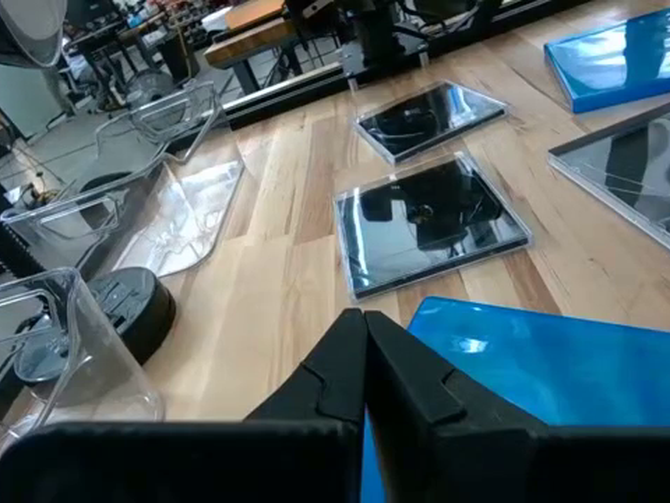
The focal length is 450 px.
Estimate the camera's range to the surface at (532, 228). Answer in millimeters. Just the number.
319
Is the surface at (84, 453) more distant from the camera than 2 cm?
yes
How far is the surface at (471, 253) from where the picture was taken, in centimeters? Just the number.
31.9
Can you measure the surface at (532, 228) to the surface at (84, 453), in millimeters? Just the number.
328
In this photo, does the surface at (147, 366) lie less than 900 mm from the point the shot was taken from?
yes
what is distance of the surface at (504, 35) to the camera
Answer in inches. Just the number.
25.4
